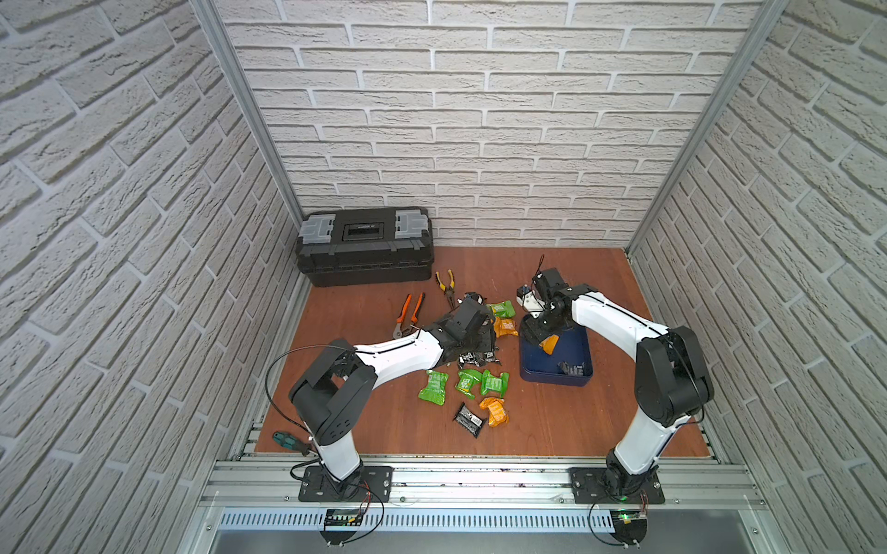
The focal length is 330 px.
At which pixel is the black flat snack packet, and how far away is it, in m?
(468, 419), 0.833 m
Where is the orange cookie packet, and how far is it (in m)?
(497, 414), 0.843 m
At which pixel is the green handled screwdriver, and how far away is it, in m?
(278, 437), 0.793 m
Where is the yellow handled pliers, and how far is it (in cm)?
(452, 282), 111.6 cm
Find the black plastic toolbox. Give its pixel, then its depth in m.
(355, 246), 0.994 m
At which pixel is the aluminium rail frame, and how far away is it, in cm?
(477, 505), 73.6 cm
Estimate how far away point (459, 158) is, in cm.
100.0
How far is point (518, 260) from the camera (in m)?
1.207
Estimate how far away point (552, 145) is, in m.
0.965
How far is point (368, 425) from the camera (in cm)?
84.0
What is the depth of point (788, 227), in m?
0.675
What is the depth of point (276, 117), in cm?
90.3
